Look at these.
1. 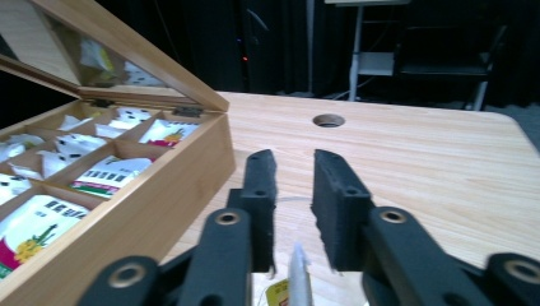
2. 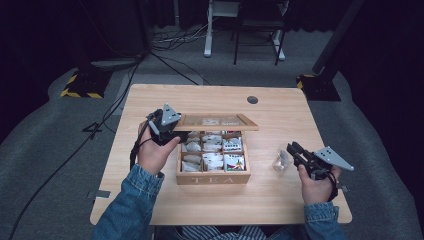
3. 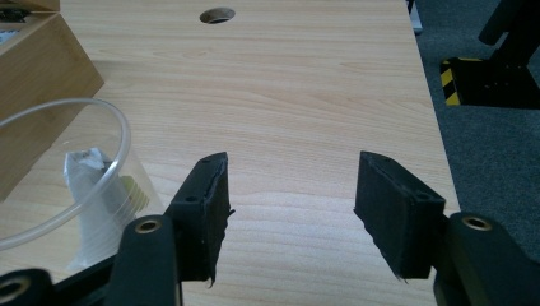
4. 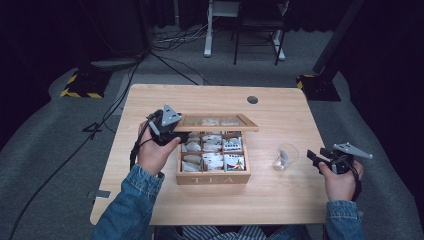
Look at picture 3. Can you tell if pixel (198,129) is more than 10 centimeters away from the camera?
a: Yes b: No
a
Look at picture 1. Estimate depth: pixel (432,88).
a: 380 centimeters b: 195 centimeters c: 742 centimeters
b
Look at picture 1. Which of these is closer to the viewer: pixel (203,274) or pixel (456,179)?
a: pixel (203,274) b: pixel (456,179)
a
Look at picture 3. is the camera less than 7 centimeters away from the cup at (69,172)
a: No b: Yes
a
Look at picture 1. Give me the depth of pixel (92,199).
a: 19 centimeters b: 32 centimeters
a
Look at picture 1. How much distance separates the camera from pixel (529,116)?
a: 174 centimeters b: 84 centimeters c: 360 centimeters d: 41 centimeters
a
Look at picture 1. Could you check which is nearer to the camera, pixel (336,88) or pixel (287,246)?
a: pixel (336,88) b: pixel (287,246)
b
